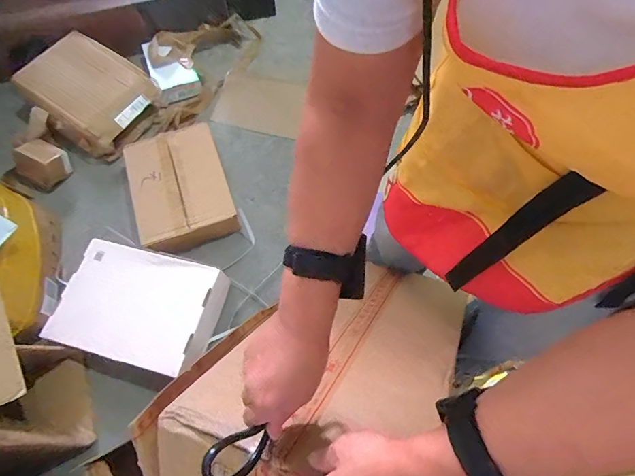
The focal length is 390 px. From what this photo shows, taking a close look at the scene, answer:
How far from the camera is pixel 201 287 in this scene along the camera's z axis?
3.227 feet

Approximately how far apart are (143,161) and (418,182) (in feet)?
2.90

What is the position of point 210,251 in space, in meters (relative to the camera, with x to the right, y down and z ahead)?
(-0.304, 0.038, 1.110)

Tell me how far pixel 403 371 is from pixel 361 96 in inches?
15.96

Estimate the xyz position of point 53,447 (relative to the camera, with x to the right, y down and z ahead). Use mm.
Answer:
(-586, 466, 867)

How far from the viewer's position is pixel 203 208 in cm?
110.9

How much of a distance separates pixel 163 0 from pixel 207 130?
0.50 m

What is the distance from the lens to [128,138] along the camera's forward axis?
1.25m

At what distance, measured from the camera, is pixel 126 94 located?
1276mm

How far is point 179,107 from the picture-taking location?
4.218 ft

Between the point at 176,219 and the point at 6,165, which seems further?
the point at 6,165

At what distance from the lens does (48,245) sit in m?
1.09

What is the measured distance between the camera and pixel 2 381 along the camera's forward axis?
65.1 centimetres

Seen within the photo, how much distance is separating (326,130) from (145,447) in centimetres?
46.4

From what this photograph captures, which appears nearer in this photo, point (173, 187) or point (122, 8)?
point (173, 187)

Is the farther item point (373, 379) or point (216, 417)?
point (373, 379)

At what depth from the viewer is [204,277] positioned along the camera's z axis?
39.34 inches

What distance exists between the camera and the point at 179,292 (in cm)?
99.3

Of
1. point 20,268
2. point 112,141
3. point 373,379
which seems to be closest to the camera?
point 373,379

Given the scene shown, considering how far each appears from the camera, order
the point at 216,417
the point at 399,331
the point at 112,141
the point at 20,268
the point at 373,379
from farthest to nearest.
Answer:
the point at 112,141 > the point at 20,268 > the point at 399,331 > the point at 373,379 > the point at 216,417

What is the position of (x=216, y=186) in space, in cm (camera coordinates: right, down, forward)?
(-30.4, -15.5, 118.0)

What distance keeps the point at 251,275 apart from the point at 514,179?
0.78m

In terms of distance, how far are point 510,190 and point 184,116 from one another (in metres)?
1.09
